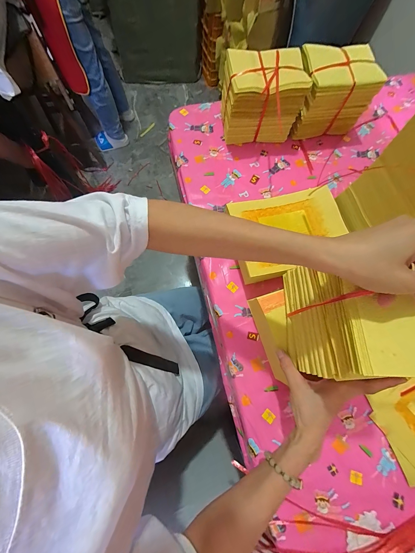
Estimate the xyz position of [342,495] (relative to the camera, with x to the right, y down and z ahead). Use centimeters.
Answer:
(22.6, 36.7, 38.2)

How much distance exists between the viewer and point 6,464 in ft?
0.445

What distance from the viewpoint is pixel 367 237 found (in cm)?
21.0

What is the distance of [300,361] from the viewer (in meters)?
0.345

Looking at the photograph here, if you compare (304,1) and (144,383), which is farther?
(304,1)

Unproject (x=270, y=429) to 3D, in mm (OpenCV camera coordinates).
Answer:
(113, 274, 408)

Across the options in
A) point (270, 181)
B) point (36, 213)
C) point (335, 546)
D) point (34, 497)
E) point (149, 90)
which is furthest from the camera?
point (149, 90)

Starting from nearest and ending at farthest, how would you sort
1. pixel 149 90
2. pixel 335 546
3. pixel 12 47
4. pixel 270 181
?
1. pixel 335 546
2. pixel 270 181
3. pixel 12 47
4. pixel 149 90

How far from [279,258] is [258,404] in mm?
311

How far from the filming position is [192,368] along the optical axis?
587 millimetres

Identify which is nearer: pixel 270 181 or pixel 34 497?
pixel 34 497

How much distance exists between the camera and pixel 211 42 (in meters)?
1.337

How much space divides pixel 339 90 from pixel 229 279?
0.467 m

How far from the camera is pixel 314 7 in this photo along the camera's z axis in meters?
0.875

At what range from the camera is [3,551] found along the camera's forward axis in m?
0.124

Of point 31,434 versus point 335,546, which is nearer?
point 31,434

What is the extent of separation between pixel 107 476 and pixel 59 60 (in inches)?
65.24

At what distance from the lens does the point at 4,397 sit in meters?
0.153

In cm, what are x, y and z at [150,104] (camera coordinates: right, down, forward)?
(-37.8, -113.7, 150.1)

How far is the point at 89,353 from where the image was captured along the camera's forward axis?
23.4cm

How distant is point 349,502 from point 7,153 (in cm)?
132.4

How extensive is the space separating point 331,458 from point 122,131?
1.715 m

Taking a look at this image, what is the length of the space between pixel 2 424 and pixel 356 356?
0.298 metres
